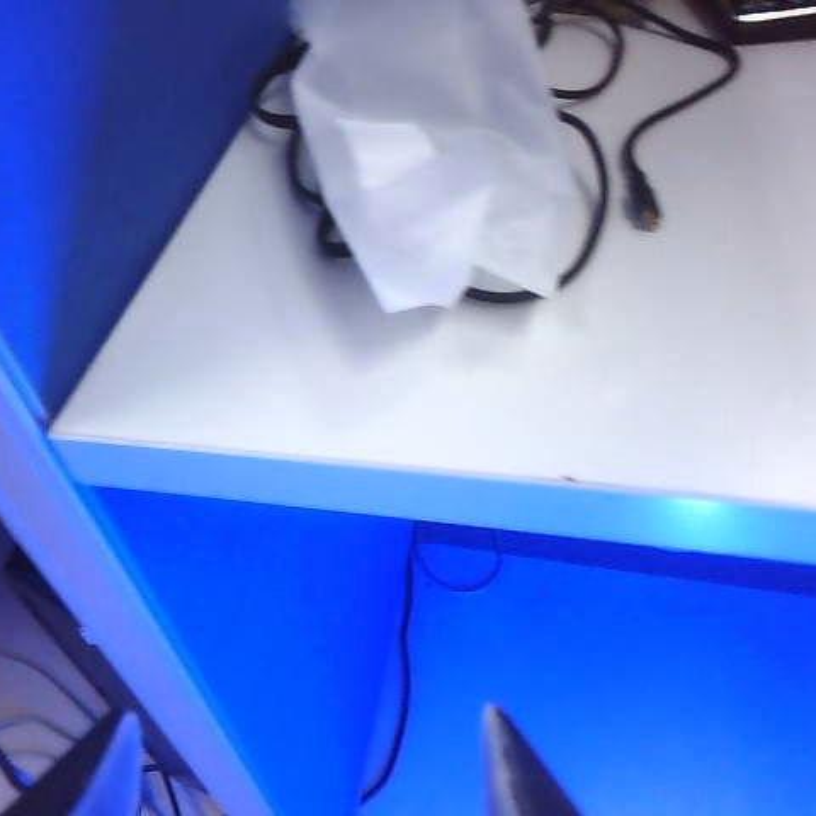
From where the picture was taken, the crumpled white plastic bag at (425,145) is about 31.0 cm away.
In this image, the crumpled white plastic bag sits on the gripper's right.
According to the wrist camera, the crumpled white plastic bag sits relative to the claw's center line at 2.2 cm up.
